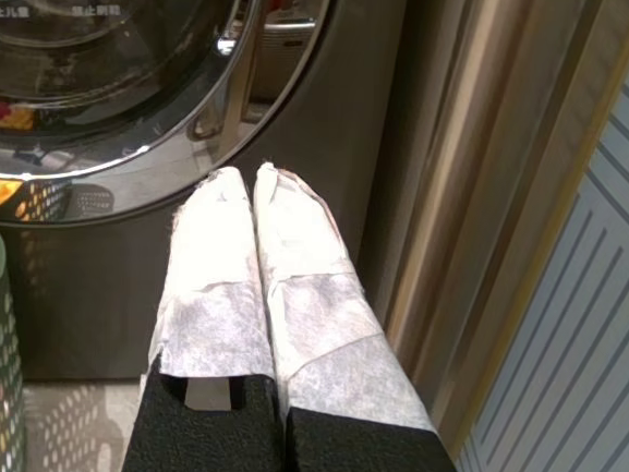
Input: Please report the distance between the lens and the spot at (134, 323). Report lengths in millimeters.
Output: 777mm
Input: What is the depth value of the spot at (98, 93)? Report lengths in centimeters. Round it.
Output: 58cm
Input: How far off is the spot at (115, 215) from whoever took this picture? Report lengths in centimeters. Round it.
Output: 65cm
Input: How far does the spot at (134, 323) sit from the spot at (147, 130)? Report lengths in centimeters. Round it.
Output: 27cm
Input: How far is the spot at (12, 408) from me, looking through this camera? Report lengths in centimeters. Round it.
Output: 63cm
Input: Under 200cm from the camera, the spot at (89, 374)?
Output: Yep
